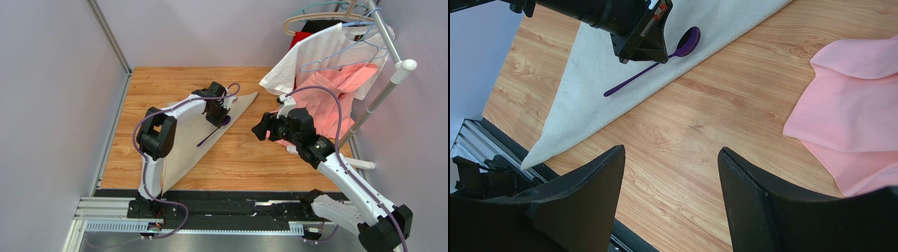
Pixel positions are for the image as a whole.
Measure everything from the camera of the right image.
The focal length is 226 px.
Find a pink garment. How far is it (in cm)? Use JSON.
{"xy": [854, 105], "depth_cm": 27.6}
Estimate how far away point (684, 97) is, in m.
0.380
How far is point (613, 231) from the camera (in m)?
0.400
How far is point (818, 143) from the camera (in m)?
0.268
